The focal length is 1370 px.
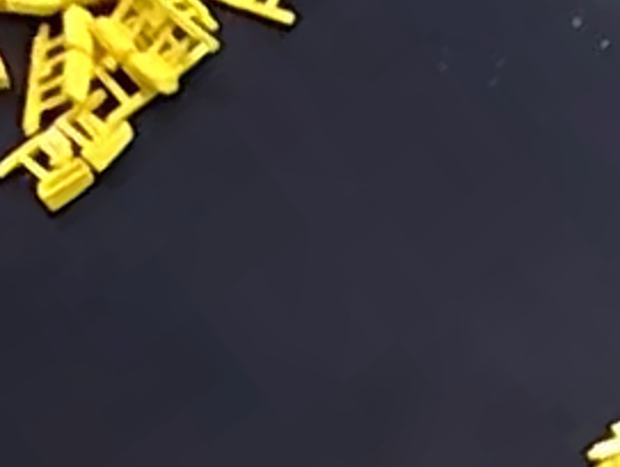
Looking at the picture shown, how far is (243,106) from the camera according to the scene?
0.462 m

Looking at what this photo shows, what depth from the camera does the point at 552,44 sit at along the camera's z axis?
1.506 feet

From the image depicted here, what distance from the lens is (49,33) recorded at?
1.558 feet

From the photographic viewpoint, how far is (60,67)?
465mm

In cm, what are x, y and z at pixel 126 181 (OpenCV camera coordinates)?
(-6.0, -1.7, 45.7)

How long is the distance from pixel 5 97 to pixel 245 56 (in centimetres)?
8.2

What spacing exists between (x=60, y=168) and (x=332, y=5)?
111 millimetres

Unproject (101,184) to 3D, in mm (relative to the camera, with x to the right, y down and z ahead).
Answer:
(-68, -16, 454)

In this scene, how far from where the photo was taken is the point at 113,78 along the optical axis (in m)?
0.463

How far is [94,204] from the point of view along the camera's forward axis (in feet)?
1.485

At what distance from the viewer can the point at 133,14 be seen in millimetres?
461

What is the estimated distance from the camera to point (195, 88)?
1.534 feet

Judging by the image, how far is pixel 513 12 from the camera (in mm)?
469

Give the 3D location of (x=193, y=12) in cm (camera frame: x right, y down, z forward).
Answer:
(-4.0, -7.6, 47.4)
